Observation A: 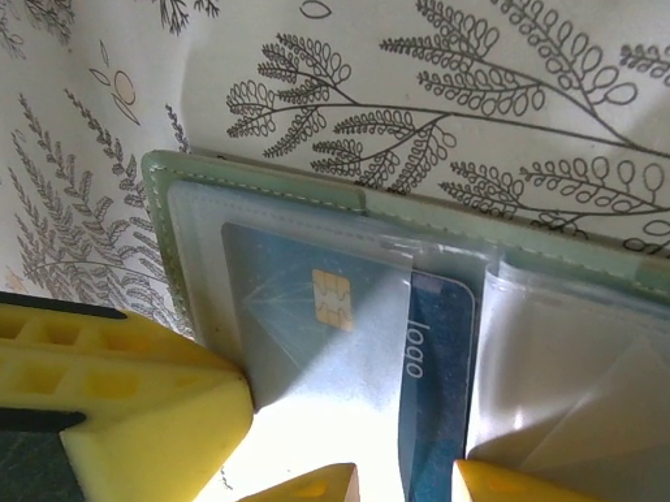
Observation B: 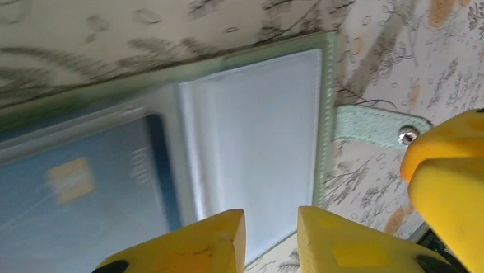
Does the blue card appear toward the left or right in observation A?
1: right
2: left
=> 1
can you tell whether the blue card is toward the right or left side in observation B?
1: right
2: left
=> 2
